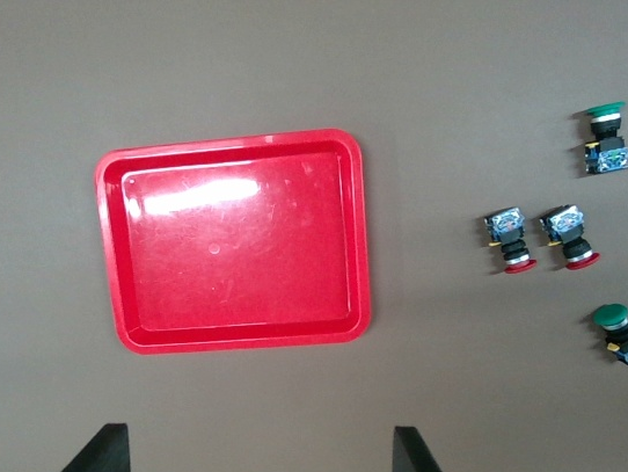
planar TCP move to the red tray at (234, 239): left 6cm; up 8cm
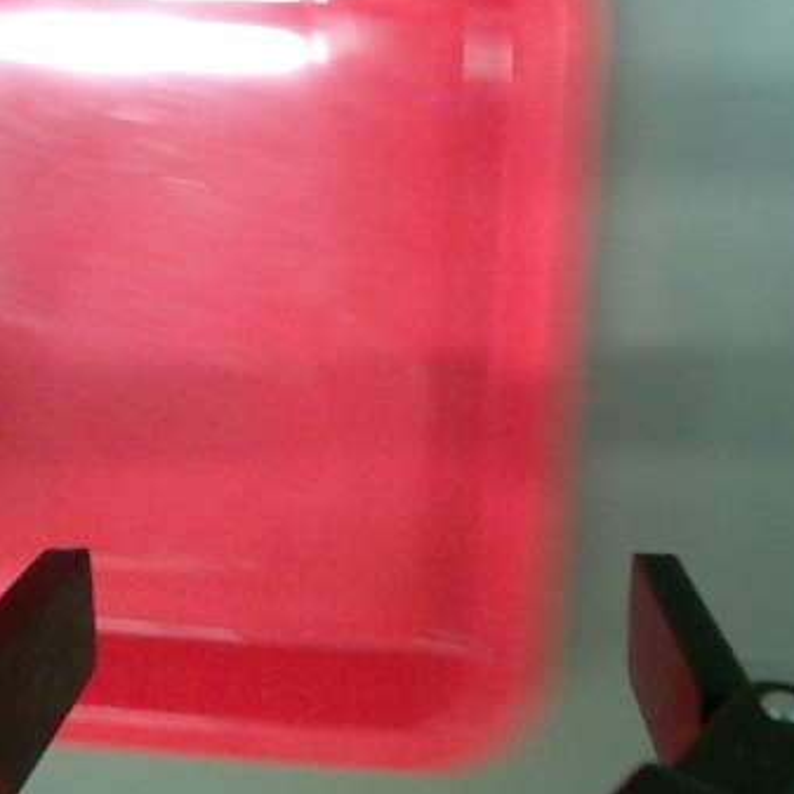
planar TCP move to the red tray at (128, 38): left 8cm; up 12cm
